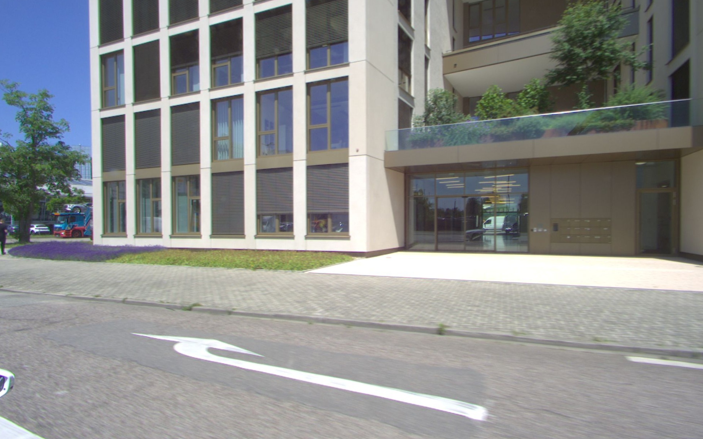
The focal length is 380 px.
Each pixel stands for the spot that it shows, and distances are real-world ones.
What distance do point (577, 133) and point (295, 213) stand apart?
1203cm

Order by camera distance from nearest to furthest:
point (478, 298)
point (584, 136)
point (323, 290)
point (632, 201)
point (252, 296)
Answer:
point (478, 298), point (252, 296), point (323, 290), point (584, 136), point (632, 201)

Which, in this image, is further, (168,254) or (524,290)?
(168,254)

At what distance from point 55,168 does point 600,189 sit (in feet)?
113

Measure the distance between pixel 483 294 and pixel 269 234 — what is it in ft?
37.5

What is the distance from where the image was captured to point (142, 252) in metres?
16.7

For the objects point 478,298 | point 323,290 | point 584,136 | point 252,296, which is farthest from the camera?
point 584,136

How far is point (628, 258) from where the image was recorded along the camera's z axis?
48.2ft

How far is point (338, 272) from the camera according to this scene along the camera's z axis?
11.4 meters

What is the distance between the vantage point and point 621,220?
15683mm

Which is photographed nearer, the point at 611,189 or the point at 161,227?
the point at 611,189

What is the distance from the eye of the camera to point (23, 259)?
52.3 ft

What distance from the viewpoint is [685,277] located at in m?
10.2

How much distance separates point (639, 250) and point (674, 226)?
149 centimetres

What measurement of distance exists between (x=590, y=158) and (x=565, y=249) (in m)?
3.84

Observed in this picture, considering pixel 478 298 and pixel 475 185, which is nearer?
pixel 478 298

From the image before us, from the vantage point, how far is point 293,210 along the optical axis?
1710cm

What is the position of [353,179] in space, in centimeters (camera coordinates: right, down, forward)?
(5, -162, 1578)

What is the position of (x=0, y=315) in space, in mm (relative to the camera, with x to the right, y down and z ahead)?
(-6213, 1635, 6513)

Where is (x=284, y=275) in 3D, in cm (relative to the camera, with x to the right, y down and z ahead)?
(-198, 160, 1101)

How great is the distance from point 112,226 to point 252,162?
11.2 metres

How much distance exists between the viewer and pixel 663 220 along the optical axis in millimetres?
16772

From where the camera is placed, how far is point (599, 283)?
9.37 m
